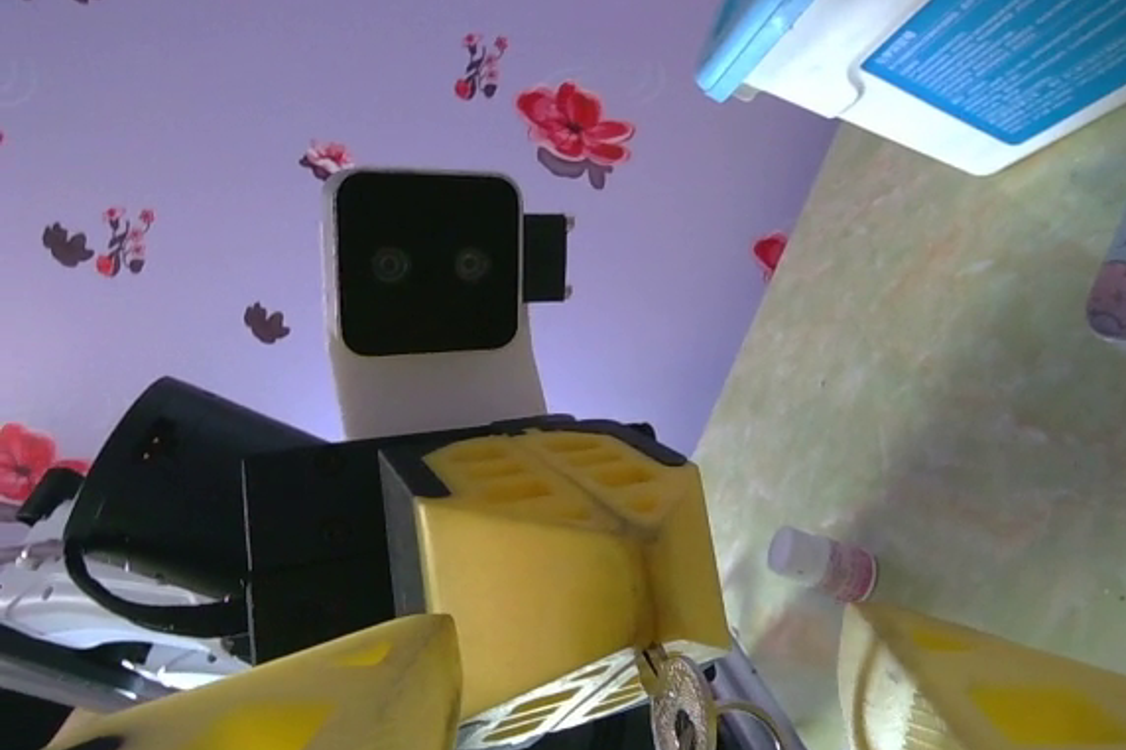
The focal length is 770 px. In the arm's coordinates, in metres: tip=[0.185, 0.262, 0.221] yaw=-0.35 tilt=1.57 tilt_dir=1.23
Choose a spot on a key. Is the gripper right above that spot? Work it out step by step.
Key: at (676, 686)
Where the gripper would land: (699, 663)
Gap right in the image ≈ -0.006 m
Gap up in the image ≈ 0.001 m
Image right, in the arm's axes = (cos(yaw), sin(yaw)) = (cos(-0.35), sin(-0.35)) = (0.939, -0.343)
Image up, in the arm's axes = (-sin(yaw), cos(yaw)) = (0.343, 0.939)
Move = gap right · image right + gap up · image up = -0.006 · (0.939, -0.343) + 0.001 · (0.343, 0.939) = (-0.005, 0.003) m
Target = tip + move = (0.185, 0.262) + (-0.005, 0.003) = (0.180, 0.265) m
Length of the move = √((-0.005)² + 0.003²) = 0.006 m
Lined up (within 0.02 m)? 0.006 < 0.02, so yes
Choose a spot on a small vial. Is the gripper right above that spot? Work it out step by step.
Small vial: at (837, 569)
Where the gripper would land: (699, 663)
Gap right in the image ≈ -0.132 m (measured in the arm's xy plane; from this camera angle, the point appears right of the landing spot)
Gap up in the image ≈ 0.242 m
Image right, in the arm's axes = (cos(yaw), sin(yaw)) = (cos(-0.35), sin(-0.35)) = (0.939, -0.343)
Image up, in the arm's axes = (-sin(yaw), cos(yaw)) = (0.343, 0.939)
Move = gap right · image right + gap up · image up = -0.132 · (0.939, -0.343) + 0.242 · (0.343, 0.939) = (-0.041, 0.273) m
Target = tip + move = (0.185, 0.262) + (-0.041, 0.273) = (0.144, 0.535) m
Length of the move = √((-0.041)² + 0.273²) = 0.276 m
Lined up (within 0.02 m)? 0.276 ≥ 0.02, so no
